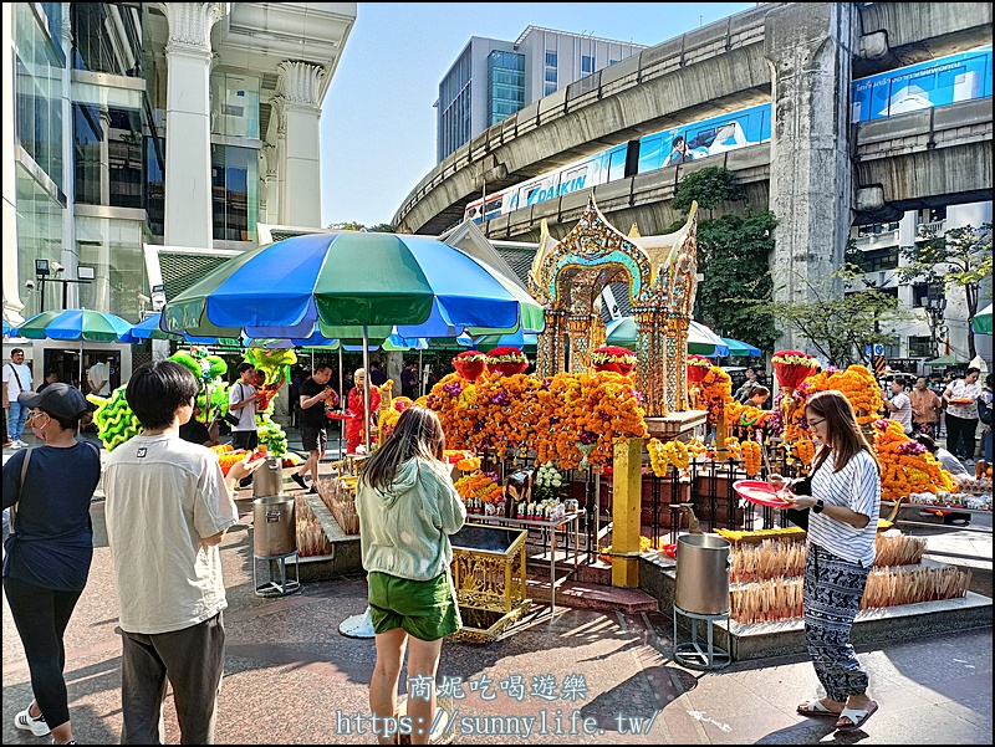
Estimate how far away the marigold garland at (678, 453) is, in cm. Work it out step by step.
Opposite edges: (678, 440), (678, 469)
Real size: about 24.0 cm
Size in the image = 469 - 440 = 29 px
Focal length: about 670 px
Depth = focal length * real size / size in the image = 670 * 24.0 / 29 = 554.5 cm
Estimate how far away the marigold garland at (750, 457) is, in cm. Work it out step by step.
Opposite edges: (752, 441), (752, 477)
Real size: about 38.5 cm
Size in the image = 477 - 441 = 36 px
Depth = focal length * real size / size in the image = 670 * 38.5 / 36 = 716.5 cm
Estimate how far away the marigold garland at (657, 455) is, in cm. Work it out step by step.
Opposite edges: (654, 438), (662, 477)
Real size: about 33.5 cm
Size in the image = sqrt((662 - 654)^2 + (477 - 438)^2) = 40 px
Depth = focal length * real size / size in the image = 670 * 33.5 / 40 = 561.1 cm
